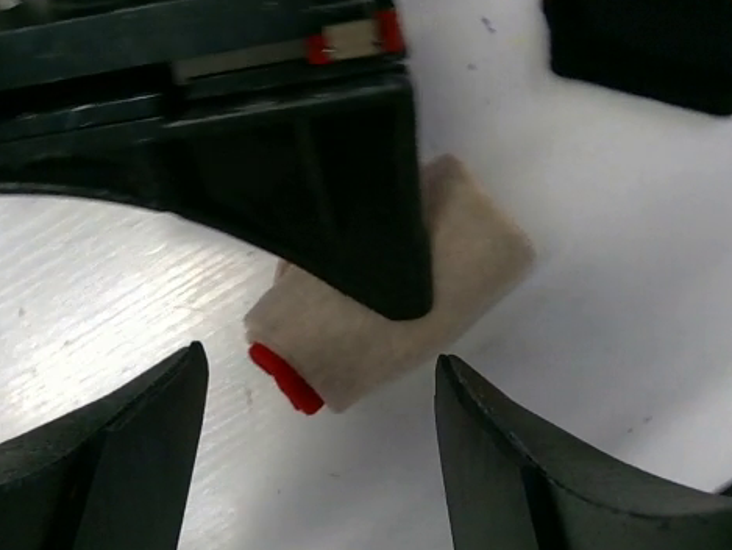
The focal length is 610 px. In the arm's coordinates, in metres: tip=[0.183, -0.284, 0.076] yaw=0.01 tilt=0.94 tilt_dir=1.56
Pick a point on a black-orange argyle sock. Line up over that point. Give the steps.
Black-orange argyle sock: pixel (664, 3)
Spot straight below the gripper: (321, 359)
Offset right in the picture ≈ 0.113 m
Offset up in the picture ≈ 0.120 m
Picture right, in the arm's axes = (cos(yaw), sin(yaw)) = (cos(0.01), sin(0.01)) = (1.000, 0.010)
Picture up, in the arm's axes = (-sin(yaw), cos(yaw)) = (-0.010, 1.000)
Move = offset right × picture right + offset up × picture up = 0.113 × (1.000, 0.010) + 0.120 × (-0.010, 1.000) = (0.112, 0.121) m
New position = tip + move = (0.183, -0.284) + (0.112, 0.121) = (0.295, -0.163) m
Length of the move = √(0.112² + 0.121²) = 0.165 m
Lined up before the move (within 0.02 m)? 0.165 ≥ 0.02, so no
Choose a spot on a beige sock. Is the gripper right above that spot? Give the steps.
Beige sock: pixel (306, 328)
Spot straight below the gripper: (321, 359)
Offset right in the picture ≈ -0.004 m
Offset up in the picture ≈ 0.009 m
Picture right, in the arm's axes = (cos(yaw), sin(yaw)) = (cos(0.01), sin(0.01)) = (1.000, 0.010)
Picture up, in the arm's axes = (-sin(yaw), cos(yaw)) = (-0.010, 1.000)
Move = offset right × picture right + offset up × picture up = -0.004 × (1.000, 0.010) + 0.009 × (-0.010, 1.000) = (-0.004, 0.009) m
New position = tip + move = (0.183, -0.284) + (-0.004, 0.009) = (0.179, -0.275) m
Length of the move = √((-0.004)² + 0.009²) = 0.010 m
Lined up (within 0.02 m)? 0.010 < 0.02, so yes
